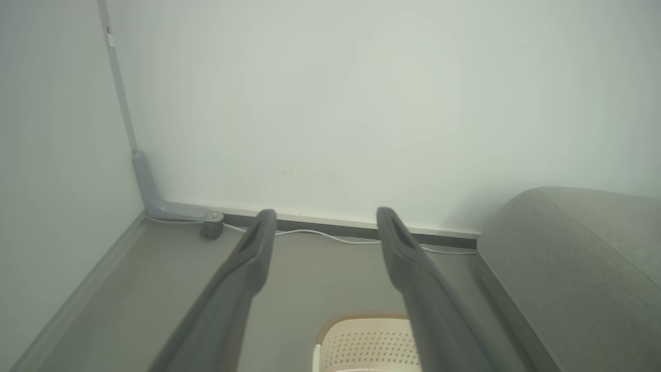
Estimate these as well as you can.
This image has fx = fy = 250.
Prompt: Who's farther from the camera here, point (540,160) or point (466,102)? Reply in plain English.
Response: Point (540,160) is farther.

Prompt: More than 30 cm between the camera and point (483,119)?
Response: Yep.

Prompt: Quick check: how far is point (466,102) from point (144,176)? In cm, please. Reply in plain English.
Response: Around 84.7 cm, point to point.

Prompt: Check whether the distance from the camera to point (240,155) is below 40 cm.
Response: Nope.

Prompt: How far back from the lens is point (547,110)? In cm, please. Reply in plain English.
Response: It's roughly 63.6 cm from the lens.

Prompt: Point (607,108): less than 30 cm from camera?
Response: Nope.

